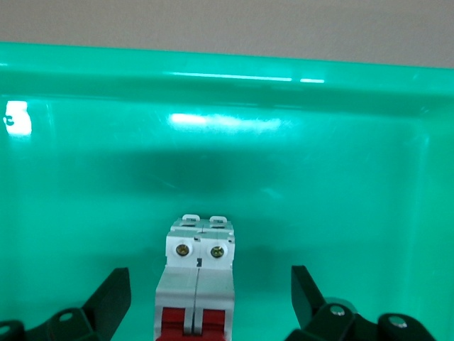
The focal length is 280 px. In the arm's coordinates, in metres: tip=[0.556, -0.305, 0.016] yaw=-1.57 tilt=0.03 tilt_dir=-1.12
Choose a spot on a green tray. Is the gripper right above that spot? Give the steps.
Green tray: at (325, 158)
Going straight down, the gripper lands at: (210, 271)
Offset right in the image ~ 0.076 m
Offset up in the image ~ 0.065 m
Image right, in the arm's axes = (cos(yaw), sin(yaw)) = (cos(-1.57), sin(-1.57)) = (0.001, -1.000)
Image up, in the arm's axes = (-sin(yaw), cos(yaw)) = (1.000, 0.001)
Move = offset right * image right + offset up * image up = 0.076 * (0.001, -1.000) + 0.065 * (1.000, 0.001) = (0.065, -0.076) m
New position = tip + move = (0.556, -0.305) + (0.065, -0.076) = (0.621, -0.381) m
Distance to move = sqrt(0.065**2 + (-0.076)**2) = 0.100 m
Lined up (within 0.02 m)? 0.100 >= 0.02, so no
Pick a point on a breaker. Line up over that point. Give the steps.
Breaker: at (194, 302)
Going straight down, the gripper lands at: (210, 271)
Offset right in the image ~ -0.006 m
Offset up in the image ~ 0.005 m (as if seen from straight overhead; perspective puts the point's pixel below the landing spot)
Image right, in the arm's axes = (cos(yaw), sin(yaw)) = (cos(-1.57), sin(-1.57)) = (0.001, -1.000)
Image up, in the arm's axes = (-sin(yaw), cos(yaw)) = (1.000, 0.001)
Move = offset right * image right + offset up * image up = -0.006 * (0.001, -1.000) + 0.005 * (1.000, 0.001) = (0.005, 0.006) m
New position = tip + move = (0.556, -0.305) + (0.005, 0.006) = (0.561, -0.299) m
Distance to move = sqrt(0.005**2 + 0.006**2) = 0.008 m
Lined up to begin with (within 0.02 m)? 0.008 < 0.02, so yes
